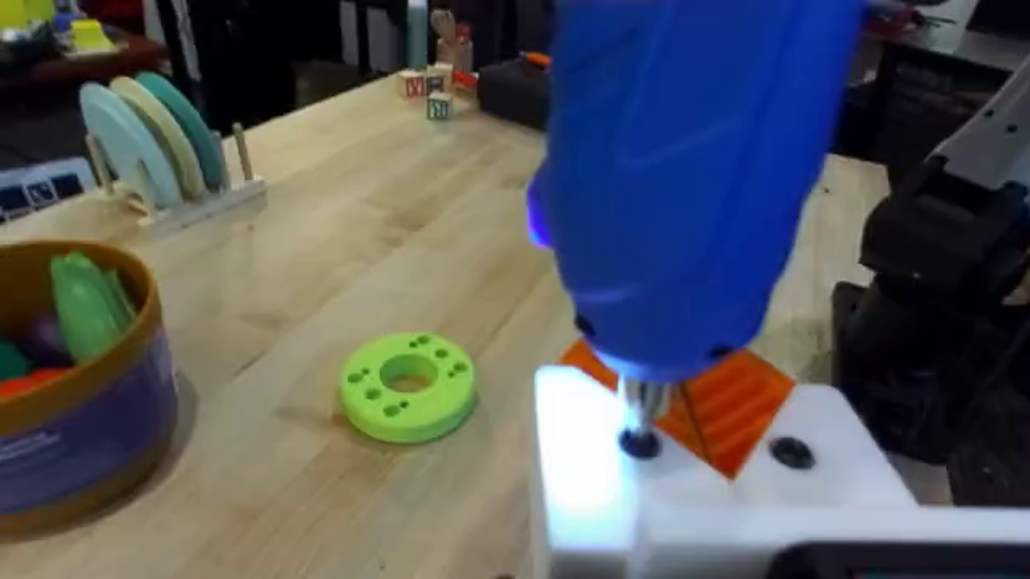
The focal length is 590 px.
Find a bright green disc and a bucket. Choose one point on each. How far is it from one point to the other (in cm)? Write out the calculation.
Bright green disc: pixel (409, 383), depth ≈ 40.0 cm
Bucket: pixel (97, 412), depth ≈ 27.4 cm
Gap in the image plane ≈ 12.4 cm
Depth gap = 40.0 - 27.4 = 12.6 cm
Straight-line distance = √(gap in the image plane² + depth gap²) = √(12.4² + 12.6²) = 17.7 cm
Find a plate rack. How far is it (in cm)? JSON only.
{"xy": [203, 208], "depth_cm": 55.5}
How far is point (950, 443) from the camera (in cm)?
38.2
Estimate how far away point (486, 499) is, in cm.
33.6
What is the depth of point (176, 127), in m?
0.50
